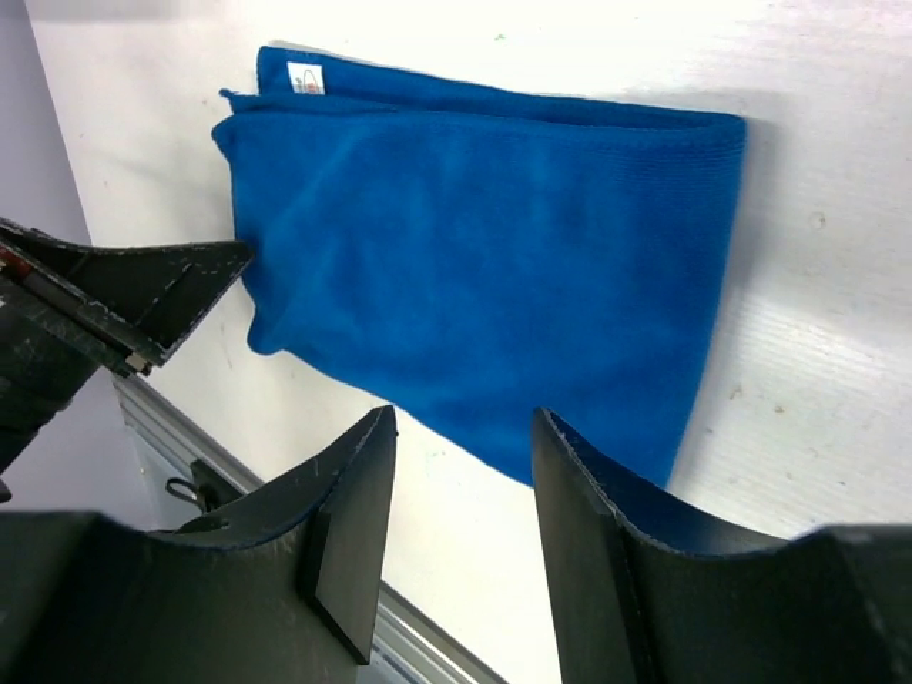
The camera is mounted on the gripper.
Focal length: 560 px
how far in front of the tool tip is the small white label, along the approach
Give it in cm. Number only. 20.6
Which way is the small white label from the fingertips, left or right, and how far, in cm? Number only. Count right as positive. -8.1
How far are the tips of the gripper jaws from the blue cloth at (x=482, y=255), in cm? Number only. 10.8
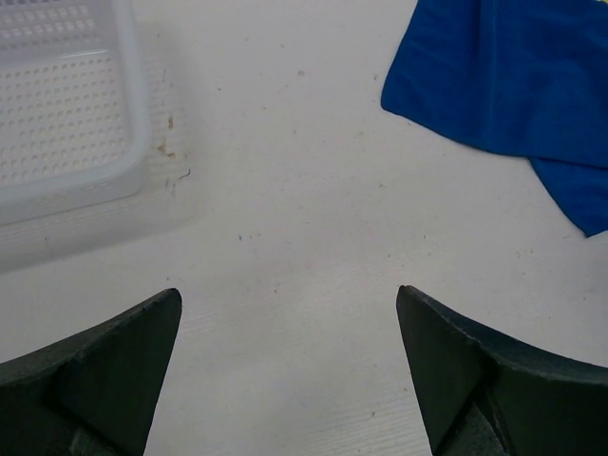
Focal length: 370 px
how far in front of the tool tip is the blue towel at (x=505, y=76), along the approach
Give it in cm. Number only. 35.4
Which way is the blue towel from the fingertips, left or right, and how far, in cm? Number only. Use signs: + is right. 24.8
